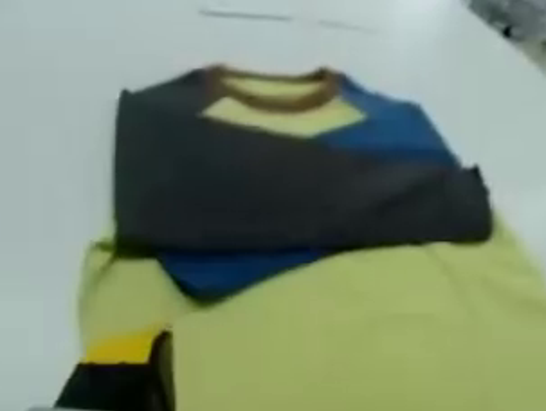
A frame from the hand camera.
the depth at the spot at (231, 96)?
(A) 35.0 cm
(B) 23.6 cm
A
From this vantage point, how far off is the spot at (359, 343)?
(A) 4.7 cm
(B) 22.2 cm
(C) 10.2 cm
B
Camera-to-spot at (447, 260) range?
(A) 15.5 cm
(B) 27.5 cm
B
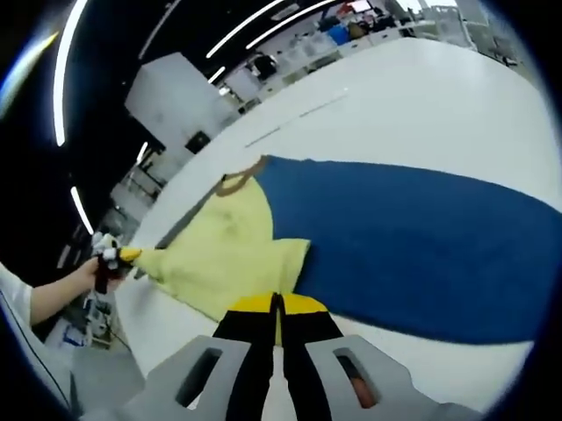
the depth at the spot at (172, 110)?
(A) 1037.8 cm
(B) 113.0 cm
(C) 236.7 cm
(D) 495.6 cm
C
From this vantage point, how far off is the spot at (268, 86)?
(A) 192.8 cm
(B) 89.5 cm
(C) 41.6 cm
A
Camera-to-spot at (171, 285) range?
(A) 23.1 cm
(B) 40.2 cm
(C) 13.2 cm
A
